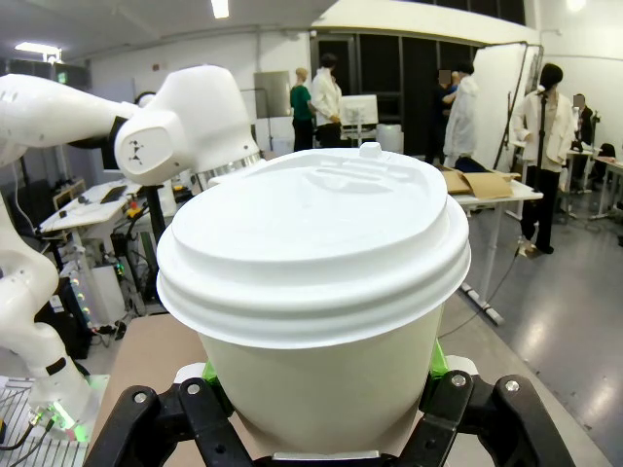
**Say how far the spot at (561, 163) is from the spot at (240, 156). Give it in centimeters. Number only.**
303.6

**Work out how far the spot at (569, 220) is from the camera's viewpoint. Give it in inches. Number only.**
138.2

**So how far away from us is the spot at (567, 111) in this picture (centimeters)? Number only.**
227.5

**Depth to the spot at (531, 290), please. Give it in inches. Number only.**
91.3

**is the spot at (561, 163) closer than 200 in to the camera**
yes

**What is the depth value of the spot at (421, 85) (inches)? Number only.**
248.4

